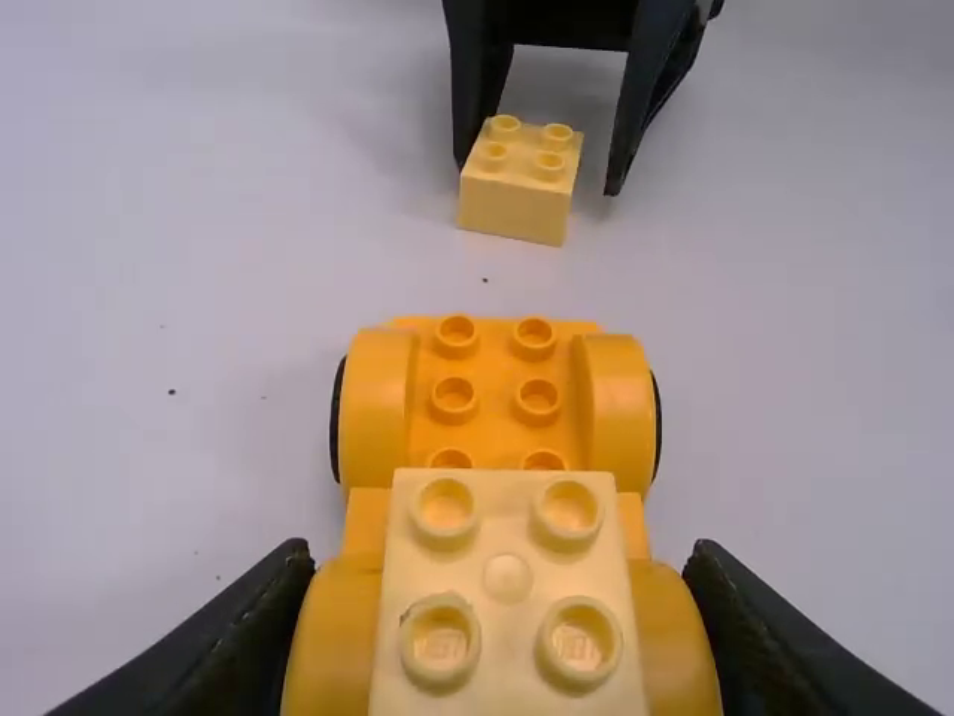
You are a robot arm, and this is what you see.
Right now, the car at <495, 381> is four centimetres from the gripper tips.
